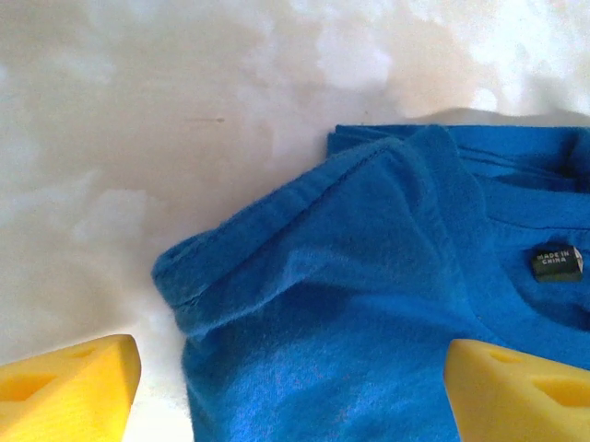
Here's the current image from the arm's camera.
**Question:** Should an alarm that triggers when the small tag at (x=560, y=264) is left of the gripper in the camera view stay silent?
**Answer:** Yes

**Question:** On which side of the small tag at (x=560, y=264), right or left as the camera sees it, should a brace go so it doesn't tip when the gripper pulls it sideways?
**Answer:** Left

